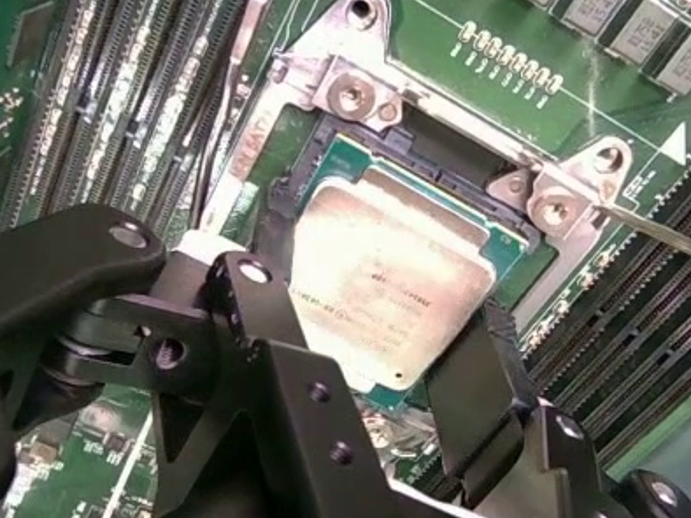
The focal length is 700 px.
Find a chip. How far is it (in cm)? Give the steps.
Position in the image: (35, 23)
Endpoints: (21, 62), (41, 4)
Apparent size = sqrt((41 - 21)^2 + (62 - 4)^2) = 61 px
Real size: about 1.0 cm
Distance = focal length * real size / apparent size = 700 * 1.0 / 61 = 11.5 cm
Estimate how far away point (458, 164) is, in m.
0.14
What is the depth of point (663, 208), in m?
0.14
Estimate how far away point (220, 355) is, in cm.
10.5
